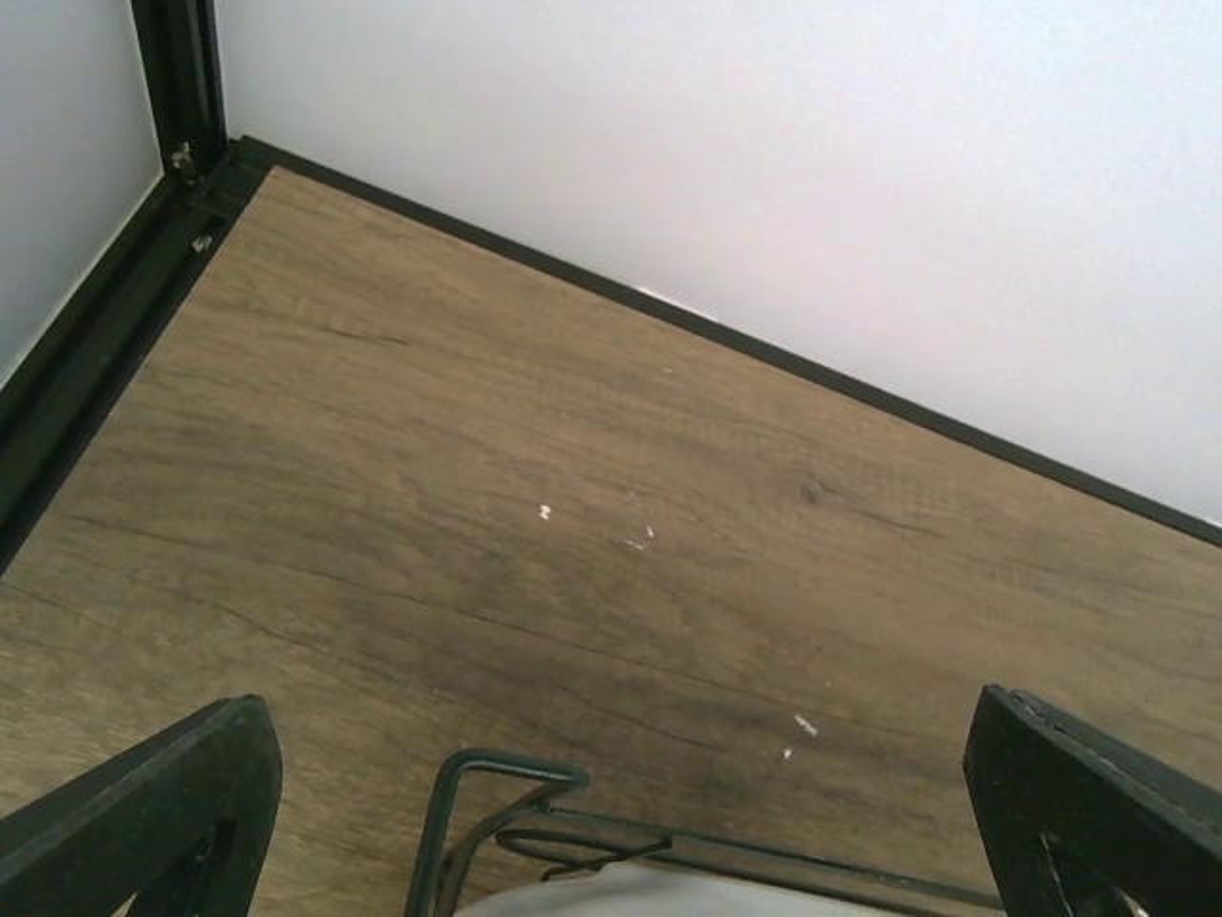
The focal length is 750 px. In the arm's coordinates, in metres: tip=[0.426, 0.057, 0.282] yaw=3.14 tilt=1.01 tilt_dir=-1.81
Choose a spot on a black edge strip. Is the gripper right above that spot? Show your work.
Black edge strip: pixel (65, 386)
Where the gripper would land: (399, 853)
Gap right in the picture ≈ -0.183 m
Gap up in the picture ≈ 0.195 m
Picture right, in the arm's axes = (cos(yaw), sin(yaw)) = (cos(3.14), sin(3.14)) = (-1.000, 0.002)
Picture up, in the arm's axes = (-sin(yaw), cos(yaw)) = (-0.002, -1.000)
Move = gap right × picture right + gap up × picture up = -0.183 × (-1.000, 0.002) + 0.195 × (-0.002, -1.000) = (0.183, -0.195) m
Goal = tip + move = (0.426, 0.057) + (0.183, -0.195) = (0.609, -0.138) m
Length of the move = √(0.183² + (-0.195)²) = 0.267 m
Lined up (within 0.02 m)? 0.267 ≥ 0.02, so no
